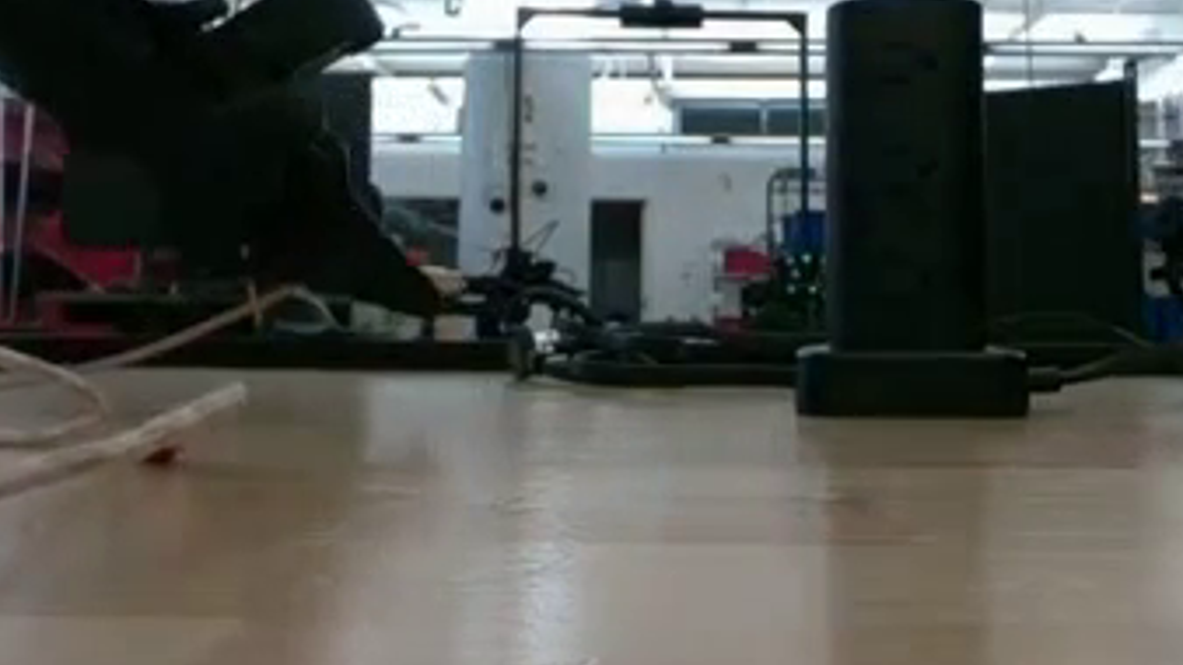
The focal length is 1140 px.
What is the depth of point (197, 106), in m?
0.414
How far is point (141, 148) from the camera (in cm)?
41.3
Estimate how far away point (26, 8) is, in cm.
39.8
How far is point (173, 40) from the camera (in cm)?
41.5
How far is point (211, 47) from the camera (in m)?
0.416
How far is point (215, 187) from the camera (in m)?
0.355
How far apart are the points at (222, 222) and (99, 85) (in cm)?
9.3
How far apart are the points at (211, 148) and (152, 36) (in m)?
0.085
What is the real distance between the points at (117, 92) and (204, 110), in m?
0.029
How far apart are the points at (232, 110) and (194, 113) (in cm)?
6.4
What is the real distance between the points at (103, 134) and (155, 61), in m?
0.033
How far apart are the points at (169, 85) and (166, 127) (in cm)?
1.5
